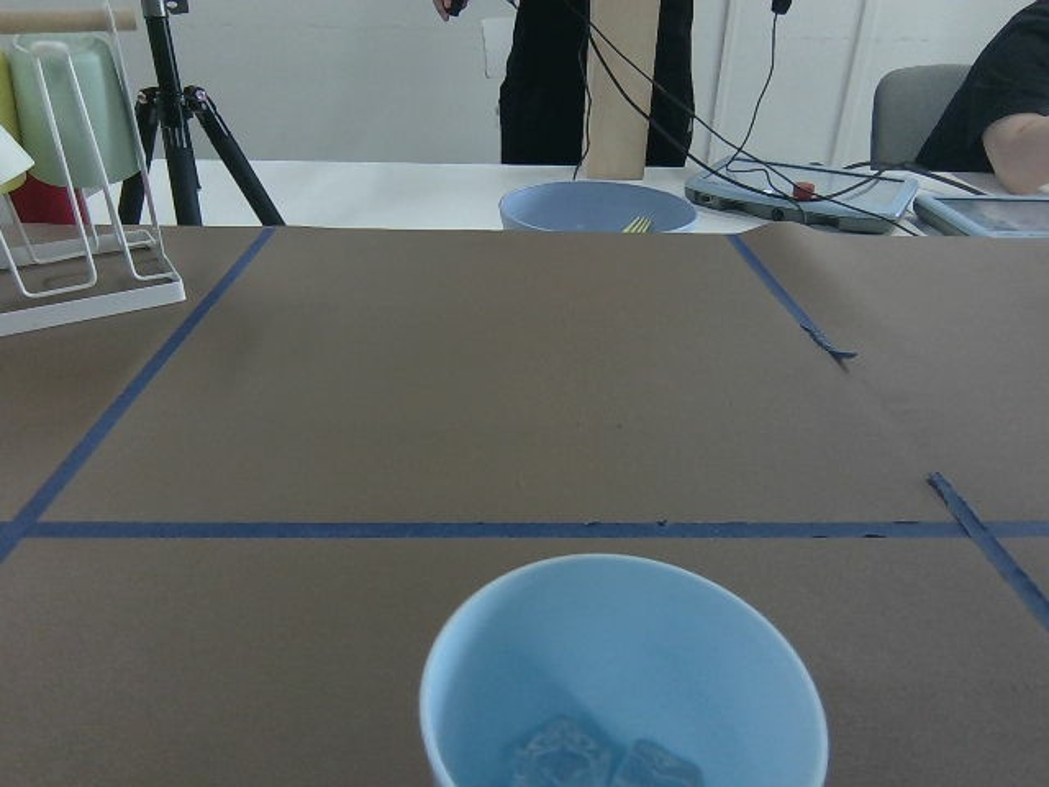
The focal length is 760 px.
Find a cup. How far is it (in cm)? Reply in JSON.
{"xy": [622, 682], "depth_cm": 18.4}
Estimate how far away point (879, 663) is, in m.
0.26
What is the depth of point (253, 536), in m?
0.31
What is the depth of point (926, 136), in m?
1.60
